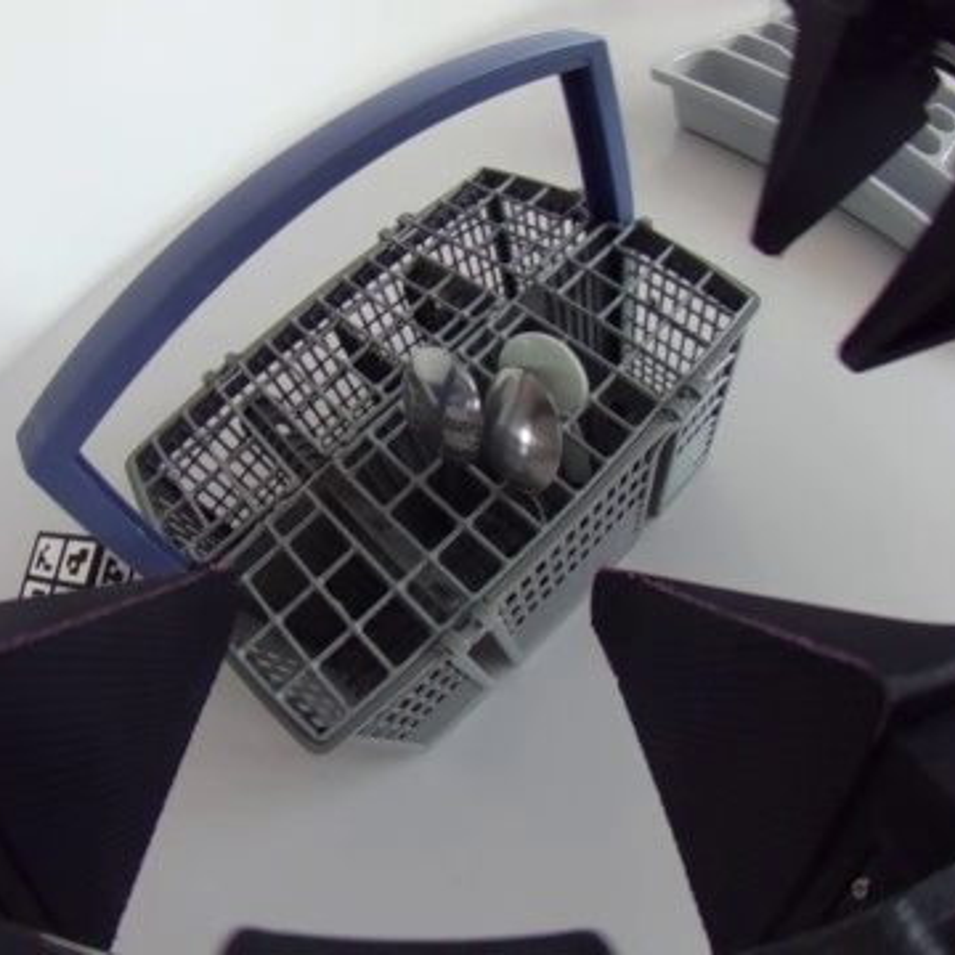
<question>Tell me how far into the scene the shiny metal utensil at column 526, row 436 sits, measured from the camera.
[1] 16.1 cm [2] 30.2 cm</question>
<answer>1</answer>
<question>Can I get the width of the shiny metal utensil at column 526, row 436?
[1] 2.1 cm [2] 3.5 cm [3] 5.9 cm</question>
<answer>1</answer>
<question>Need the shiny metal utensil at column 526, row 436's length.
[1] 1.3 cm [2] 3.3 cm [3] 2.1 cm</question>
<answer>2</answer>
